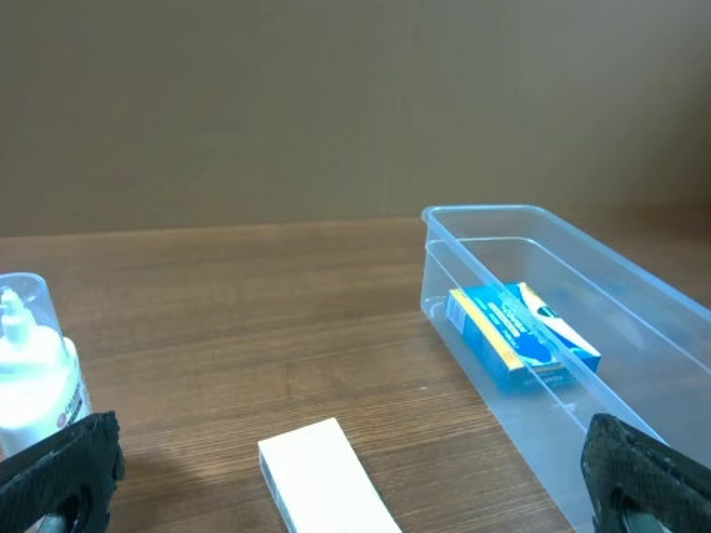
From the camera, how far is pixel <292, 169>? 59.0 centimeters
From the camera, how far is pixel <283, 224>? 62.3 centimeters
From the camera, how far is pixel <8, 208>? 51.4 centimeters
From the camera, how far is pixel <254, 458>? 30.2 centimeters
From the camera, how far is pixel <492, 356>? 33.8 centimeters
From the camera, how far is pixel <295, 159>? 58.5 centimeters
